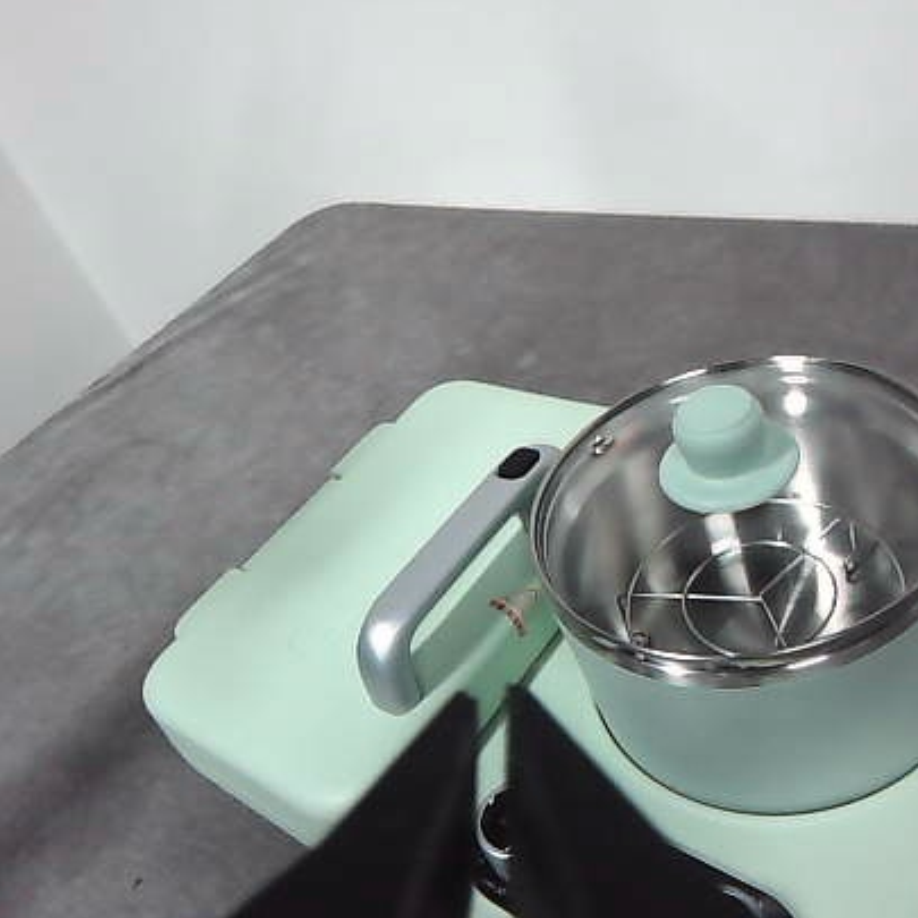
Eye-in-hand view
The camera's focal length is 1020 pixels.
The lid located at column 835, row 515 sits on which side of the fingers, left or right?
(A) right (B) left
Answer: A
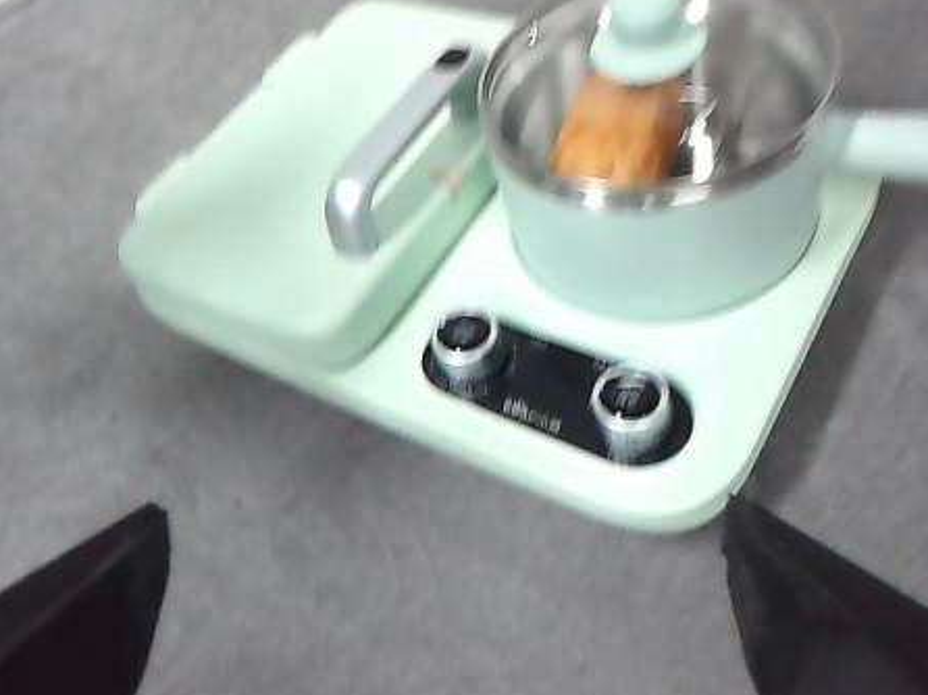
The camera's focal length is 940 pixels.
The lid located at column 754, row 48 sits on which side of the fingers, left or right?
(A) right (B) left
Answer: A
